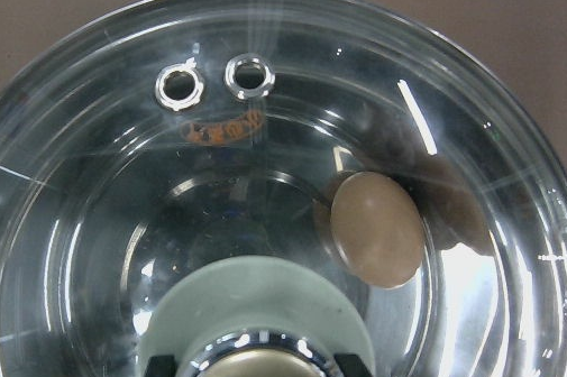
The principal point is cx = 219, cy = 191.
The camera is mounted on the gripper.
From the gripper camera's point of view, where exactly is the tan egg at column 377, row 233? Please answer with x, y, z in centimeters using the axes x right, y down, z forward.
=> (7.4, 2.0, 24.3)
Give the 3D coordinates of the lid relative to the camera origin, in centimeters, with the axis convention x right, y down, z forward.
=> (-1.5, -2.8, 25.0)
